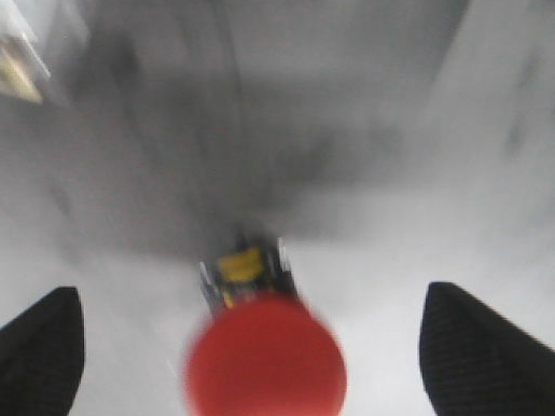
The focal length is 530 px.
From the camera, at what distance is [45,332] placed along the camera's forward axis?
98 millimetres

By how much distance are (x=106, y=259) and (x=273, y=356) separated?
0.313ft

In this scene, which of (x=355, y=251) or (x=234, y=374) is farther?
(x=355, y=251)

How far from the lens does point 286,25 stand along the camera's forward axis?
19.5 centimetres

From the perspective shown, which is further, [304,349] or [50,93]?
[50,93]

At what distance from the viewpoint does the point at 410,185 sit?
0.666 feet

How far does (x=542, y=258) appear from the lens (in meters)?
0.21

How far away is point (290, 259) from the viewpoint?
20.1 cm

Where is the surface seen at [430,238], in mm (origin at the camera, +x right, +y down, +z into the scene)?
(57, 12, 205)

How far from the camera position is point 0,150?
7.47 inches

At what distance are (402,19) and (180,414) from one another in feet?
0.55

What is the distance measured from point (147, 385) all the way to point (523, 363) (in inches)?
5.83

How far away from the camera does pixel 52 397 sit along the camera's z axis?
0.10 meters

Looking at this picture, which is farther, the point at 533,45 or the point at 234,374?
the point at 533,45

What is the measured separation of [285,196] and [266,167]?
1.3 centimetres

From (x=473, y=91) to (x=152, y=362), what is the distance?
0.16 metres

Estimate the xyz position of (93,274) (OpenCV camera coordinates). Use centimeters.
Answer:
(-6.8, 2.4, 19.6)

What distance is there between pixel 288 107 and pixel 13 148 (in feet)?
0.33

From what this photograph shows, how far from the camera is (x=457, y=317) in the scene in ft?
0.35

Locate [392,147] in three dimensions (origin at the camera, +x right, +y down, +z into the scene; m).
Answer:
(0.043, -0.023, 0.202)

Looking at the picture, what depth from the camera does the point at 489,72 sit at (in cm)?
20.3
